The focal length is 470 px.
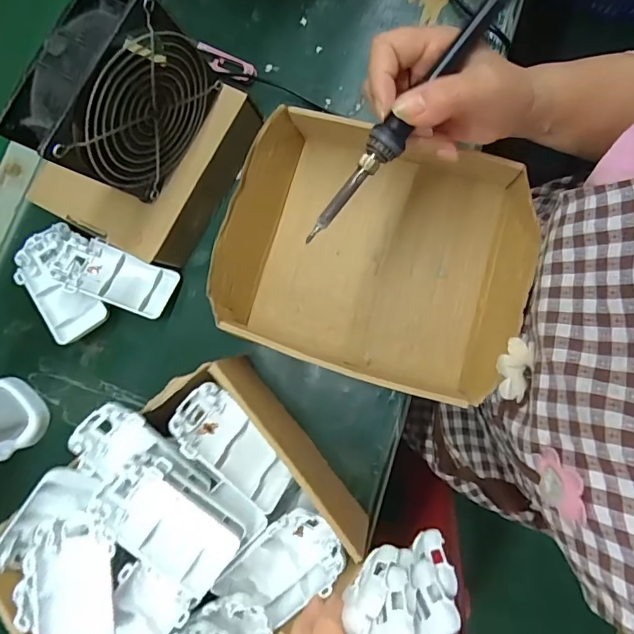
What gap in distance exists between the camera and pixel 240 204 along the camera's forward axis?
37.9cm

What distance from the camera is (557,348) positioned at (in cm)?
26.9

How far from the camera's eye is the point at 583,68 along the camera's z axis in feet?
0.98

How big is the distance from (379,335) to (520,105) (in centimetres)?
21.8

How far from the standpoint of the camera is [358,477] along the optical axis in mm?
414

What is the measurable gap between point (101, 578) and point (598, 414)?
1.085ft

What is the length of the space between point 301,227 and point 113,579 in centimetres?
28.8

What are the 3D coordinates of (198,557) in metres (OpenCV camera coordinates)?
(-0.073, 0.150, 0.352)

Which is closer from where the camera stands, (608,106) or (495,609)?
(608,106)

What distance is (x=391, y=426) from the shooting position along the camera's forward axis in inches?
16.10

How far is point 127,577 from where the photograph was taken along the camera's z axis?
36.5 cm

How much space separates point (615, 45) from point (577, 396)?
131.4 centimetres

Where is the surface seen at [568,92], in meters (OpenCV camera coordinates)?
(0.172, -0.154, 0.280)

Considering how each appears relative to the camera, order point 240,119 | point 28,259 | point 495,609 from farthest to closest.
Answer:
1. point 495,609
2. point 28,259
3. point 240,119

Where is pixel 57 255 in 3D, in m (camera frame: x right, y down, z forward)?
(-0.224, -0.061, 0.442)

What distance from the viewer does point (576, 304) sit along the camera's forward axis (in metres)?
0.27

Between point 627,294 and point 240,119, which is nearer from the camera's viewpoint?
point 627,294

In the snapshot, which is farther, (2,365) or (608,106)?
(2,365)

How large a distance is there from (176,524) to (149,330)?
0.17 m

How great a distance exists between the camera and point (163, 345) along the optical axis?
45.0 cm

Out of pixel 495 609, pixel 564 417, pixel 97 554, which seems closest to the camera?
pixel 564 417

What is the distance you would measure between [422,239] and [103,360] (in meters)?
0.30

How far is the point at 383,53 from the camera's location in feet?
0.82
